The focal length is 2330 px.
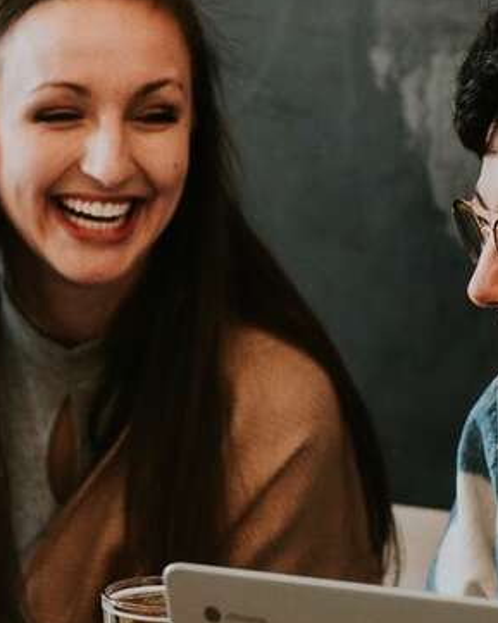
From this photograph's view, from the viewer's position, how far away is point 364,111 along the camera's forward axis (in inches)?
108

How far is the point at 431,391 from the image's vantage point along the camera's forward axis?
2.75m

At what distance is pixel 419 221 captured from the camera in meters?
2.72

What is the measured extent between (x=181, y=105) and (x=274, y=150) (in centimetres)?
43

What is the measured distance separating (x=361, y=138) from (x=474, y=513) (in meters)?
0.87

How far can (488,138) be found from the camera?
183 cm

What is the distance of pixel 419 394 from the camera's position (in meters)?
2.76

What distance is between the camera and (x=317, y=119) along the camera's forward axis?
9.12ft

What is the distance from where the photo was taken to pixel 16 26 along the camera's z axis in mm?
2377

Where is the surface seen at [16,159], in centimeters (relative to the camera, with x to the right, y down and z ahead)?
(-24, -15, 238)

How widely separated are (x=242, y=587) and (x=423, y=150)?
1.40 metres

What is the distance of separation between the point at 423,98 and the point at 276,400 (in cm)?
50

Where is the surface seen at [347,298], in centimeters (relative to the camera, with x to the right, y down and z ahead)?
(12, -2, 279)

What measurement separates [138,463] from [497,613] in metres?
1.09

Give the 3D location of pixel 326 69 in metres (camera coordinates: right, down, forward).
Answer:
(0.09, -0.29, 2.77)

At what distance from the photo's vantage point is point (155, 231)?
2.38 meters

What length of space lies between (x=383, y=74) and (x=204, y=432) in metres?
0.60

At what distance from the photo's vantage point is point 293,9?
9.12ft
